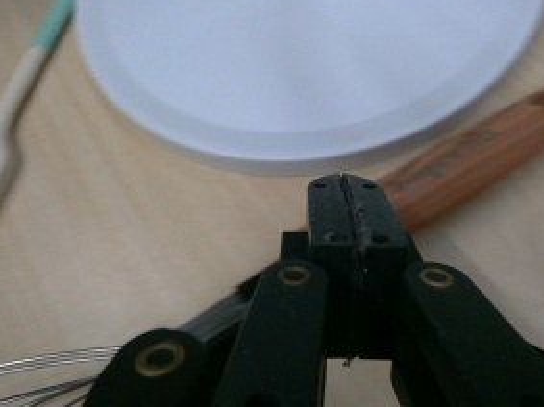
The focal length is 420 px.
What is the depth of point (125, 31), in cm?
18.1
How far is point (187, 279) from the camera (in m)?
0.145
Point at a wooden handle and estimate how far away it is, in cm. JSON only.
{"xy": [431, 185], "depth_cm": 13.4}
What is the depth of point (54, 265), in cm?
15.2
